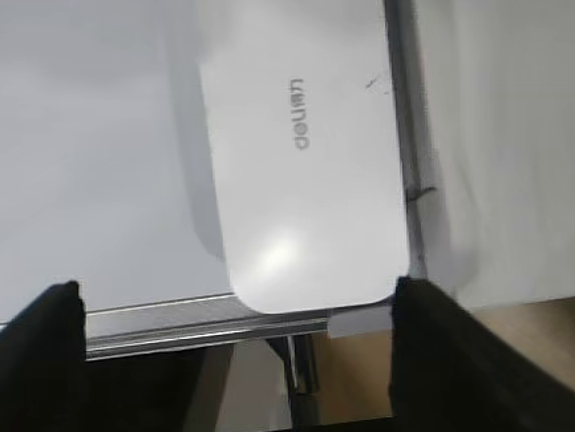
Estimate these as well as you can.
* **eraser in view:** 1
